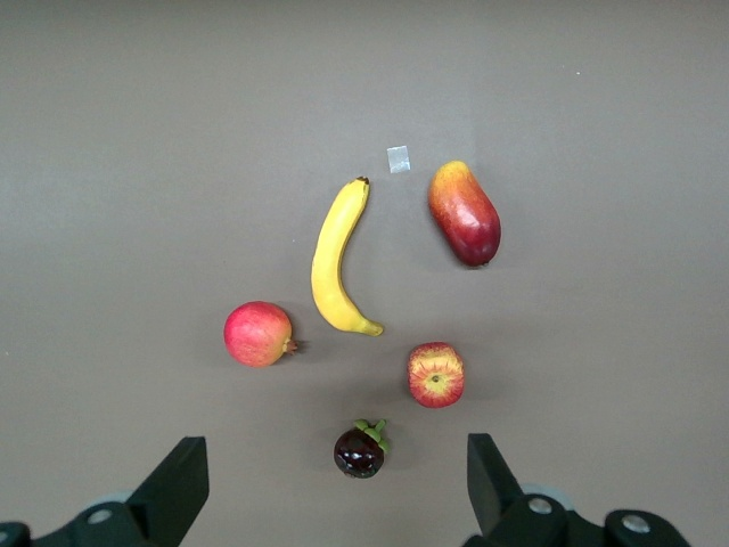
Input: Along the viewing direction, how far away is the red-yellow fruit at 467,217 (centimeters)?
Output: I'd estimate 47.7 cm.
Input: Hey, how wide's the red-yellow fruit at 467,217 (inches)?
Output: 2.4 in
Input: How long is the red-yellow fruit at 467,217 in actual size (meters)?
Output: Roughly 0.116 m at its longest.
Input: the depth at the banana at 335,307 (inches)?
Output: That's 20.4 in.
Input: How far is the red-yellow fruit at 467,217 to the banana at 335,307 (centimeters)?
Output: The distance is about 18.1 cm.
